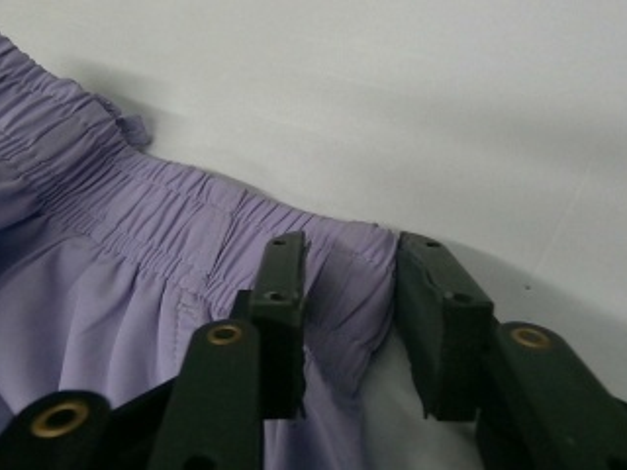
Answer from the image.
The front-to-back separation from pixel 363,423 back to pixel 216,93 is 0.074 m.
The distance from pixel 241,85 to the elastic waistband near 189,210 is 0.057 m.
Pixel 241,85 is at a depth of 0.163 m.
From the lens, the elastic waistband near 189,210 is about 0.139 m away.
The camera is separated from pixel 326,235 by 0.108 m.
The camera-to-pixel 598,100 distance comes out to 0.117 m.
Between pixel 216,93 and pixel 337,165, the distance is 0.065 m.
